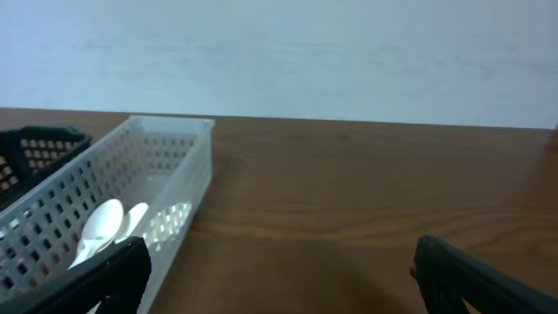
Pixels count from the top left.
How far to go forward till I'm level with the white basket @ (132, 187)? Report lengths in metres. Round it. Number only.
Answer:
0.27
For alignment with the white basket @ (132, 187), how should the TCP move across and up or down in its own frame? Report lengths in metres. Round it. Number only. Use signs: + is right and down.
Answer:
-0.21, 0.14
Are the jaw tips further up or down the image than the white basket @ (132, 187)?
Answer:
down
